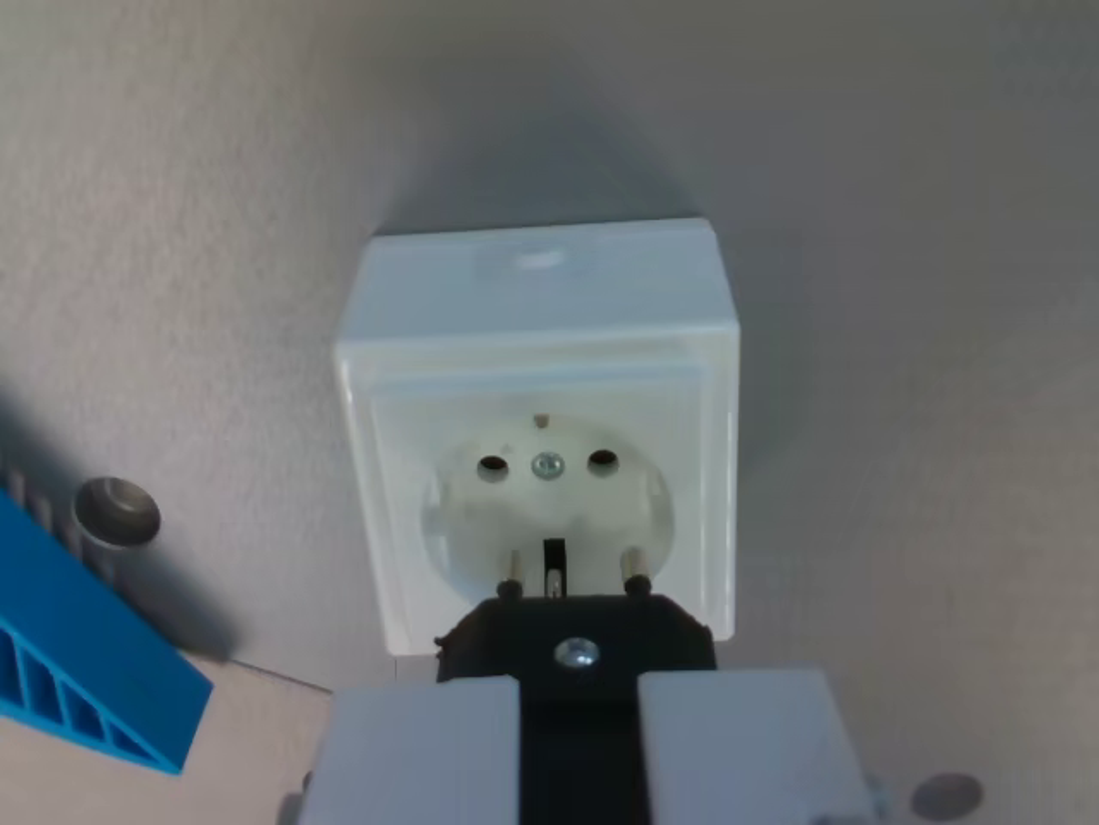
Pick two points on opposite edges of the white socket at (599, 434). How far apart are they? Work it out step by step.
Physical size ≈ 5.9 cm
Edges: (352, 447), (736, 427)
Size in the image = √((736 - 352)² + (447 - 427)²) = 385 px
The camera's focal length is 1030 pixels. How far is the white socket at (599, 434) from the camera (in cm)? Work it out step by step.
Distance from the camera = focal length × physical size / size in the image = 1030 × 5.9 / 385 = 15.8 cm
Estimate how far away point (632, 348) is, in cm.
15.4
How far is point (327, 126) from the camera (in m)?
0.184
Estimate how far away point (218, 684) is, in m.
0.250
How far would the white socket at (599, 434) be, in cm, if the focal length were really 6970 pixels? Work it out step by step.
Distance from the camera = focal length × physical size / size in the image = 6970 × 5.9 / 385 = 106.8 cm
